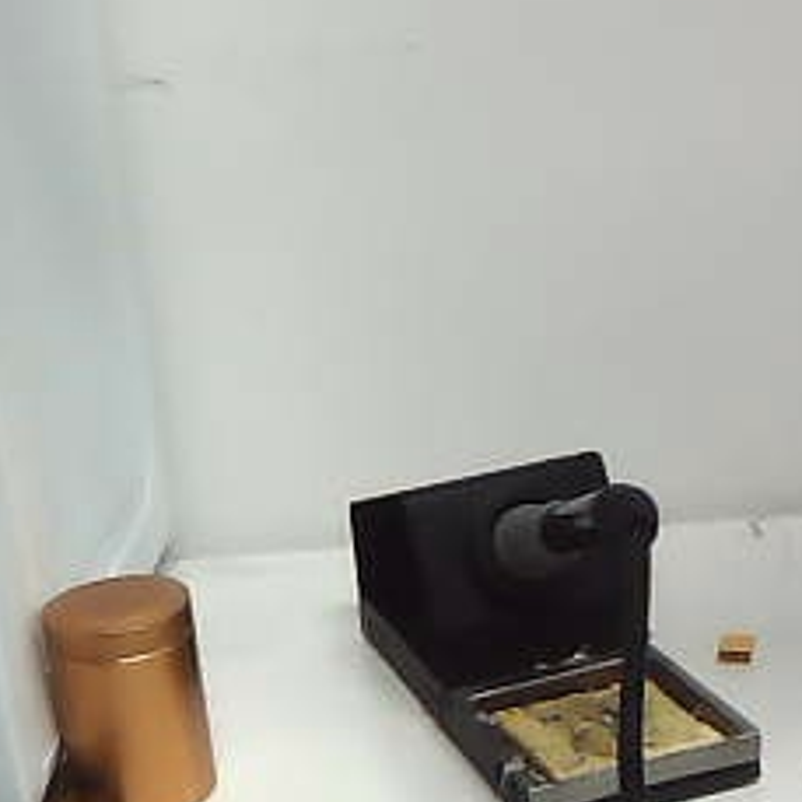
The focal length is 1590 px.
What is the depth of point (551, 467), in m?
0.510
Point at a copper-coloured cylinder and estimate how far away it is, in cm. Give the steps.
Position in the image: (120, 635)
Edges: (58, 710), (200, 690)
Size in the image = √((200 − 58)² + (710 − 690)²) = 143 px
Real size ≈ 4.3 cm
Depth = focal length × real size ÷ size in the image = 1590 × 4.3 ÷ 143 = 47.8 cm
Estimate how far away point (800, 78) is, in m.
0.578
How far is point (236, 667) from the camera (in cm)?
57.6
